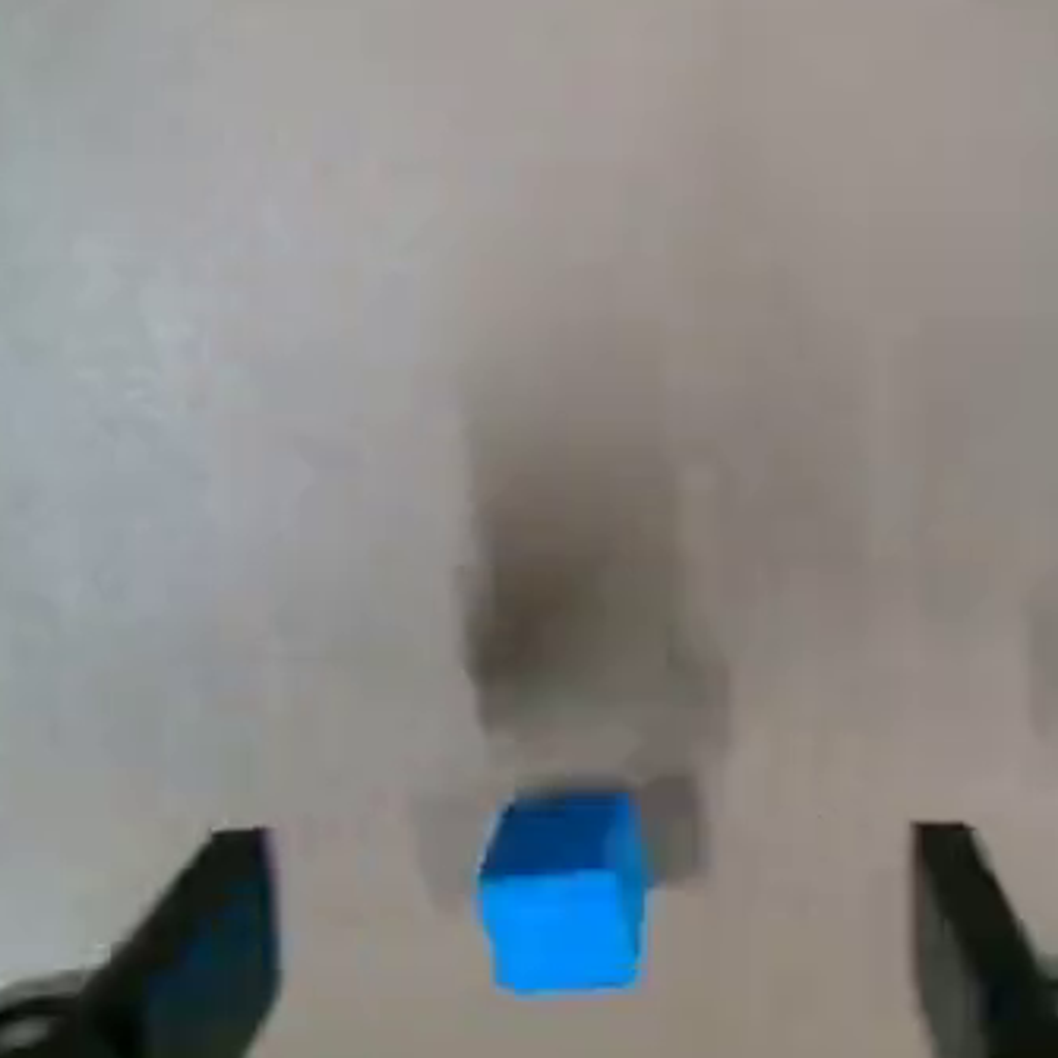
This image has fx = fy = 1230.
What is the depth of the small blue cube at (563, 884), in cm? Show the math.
Physical size: about 2.9 cm
Edges: (563, 791), (563, 990)
Size in the image = 990 - 791 = 199 px
Depth = focal length * physical size / size in the image = 1230 * 2.9 / 199 = 17.9 cm
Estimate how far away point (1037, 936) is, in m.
0.193
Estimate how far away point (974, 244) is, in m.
0.166
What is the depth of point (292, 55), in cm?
16.4
